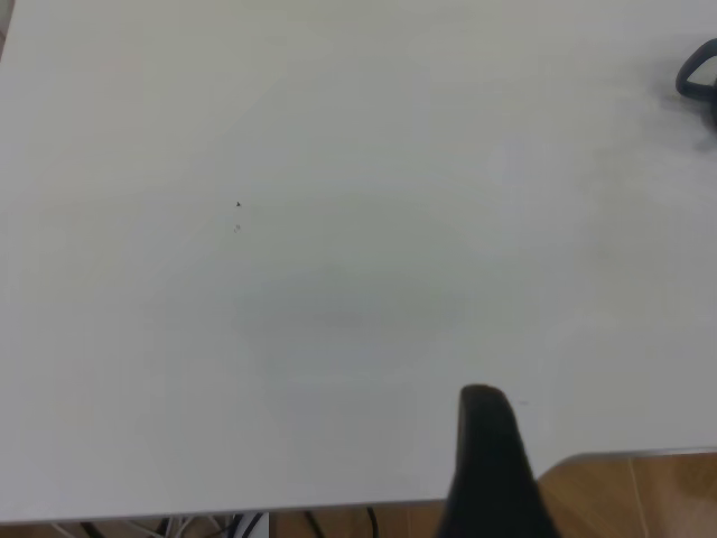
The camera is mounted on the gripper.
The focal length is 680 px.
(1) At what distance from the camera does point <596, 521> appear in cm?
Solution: 124.6
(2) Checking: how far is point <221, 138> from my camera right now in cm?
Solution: 59.2
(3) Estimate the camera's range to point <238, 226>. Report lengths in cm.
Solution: 55.3
